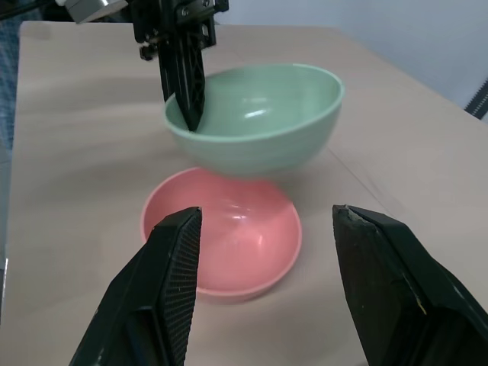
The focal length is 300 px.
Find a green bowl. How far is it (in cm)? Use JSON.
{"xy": [270, 116], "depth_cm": 28.1}
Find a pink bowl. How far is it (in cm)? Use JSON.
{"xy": [252, 228], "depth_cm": 29.6}
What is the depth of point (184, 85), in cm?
23.2
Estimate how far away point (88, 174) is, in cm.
33.5
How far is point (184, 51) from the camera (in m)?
0.220
